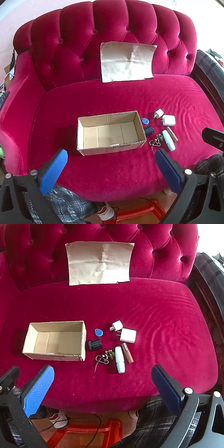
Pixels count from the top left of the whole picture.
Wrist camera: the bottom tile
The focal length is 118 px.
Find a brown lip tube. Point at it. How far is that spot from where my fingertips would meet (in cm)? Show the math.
Where the fingertips would meet: at (104, 364), depth ≈ 12.9 cm
Brown lip tube: at (127, 350), depth ≈ 37.5 cm
Ahead = object depth − fingertip depth = 37.5 − 12.9 = 24.6 cm
Right of the fingertips ≈ 7.6 cm
Down from the fingertips ≈ 2.5 cm
Total distance = √(ahead² + right² + down²) = √(24.6² + 7.6² + 2.5²) = 25.9 cm
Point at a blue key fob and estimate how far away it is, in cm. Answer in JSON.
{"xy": [98, 332], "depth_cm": 41.8}
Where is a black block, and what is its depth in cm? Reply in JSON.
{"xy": [95, 345], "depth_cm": 37.0}
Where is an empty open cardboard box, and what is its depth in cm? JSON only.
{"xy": [55, 341], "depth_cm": 40.6}
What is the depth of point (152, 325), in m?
0.428
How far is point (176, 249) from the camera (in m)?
0.414
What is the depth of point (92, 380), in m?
0.350
